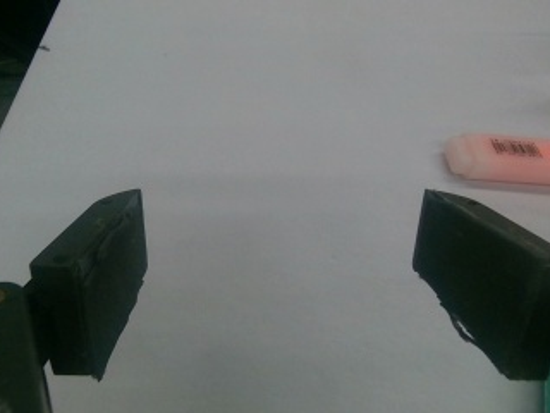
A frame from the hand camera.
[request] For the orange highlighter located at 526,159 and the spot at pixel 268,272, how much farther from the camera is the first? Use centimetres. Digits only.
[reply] 3.8
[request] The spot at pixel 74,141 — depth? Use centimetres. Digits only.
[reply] 18.2
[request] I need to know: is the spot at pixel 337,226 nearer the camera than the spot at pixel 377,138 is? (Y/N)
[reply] Y
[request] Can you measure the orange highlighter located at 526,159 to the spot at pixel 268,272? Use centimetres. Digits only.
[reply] 13.9
